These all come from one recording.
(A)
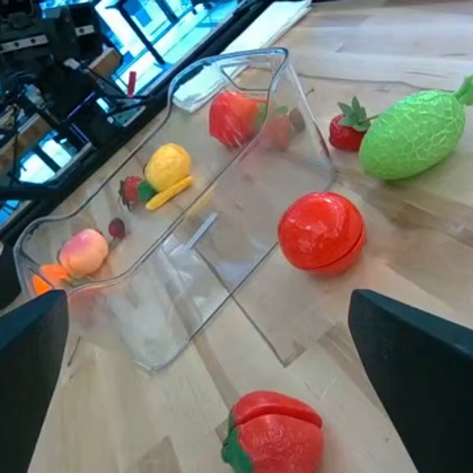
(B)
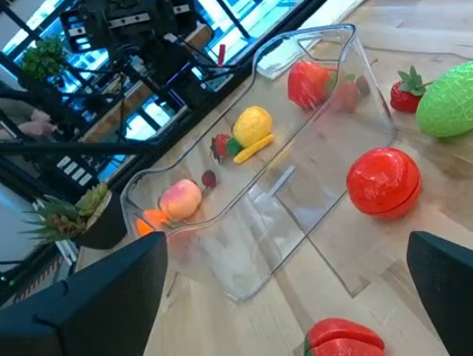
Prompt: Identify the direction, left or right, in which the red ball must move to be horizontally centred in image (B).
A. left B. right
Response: A

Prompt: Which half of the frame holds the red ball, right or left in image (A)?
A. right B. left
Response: A

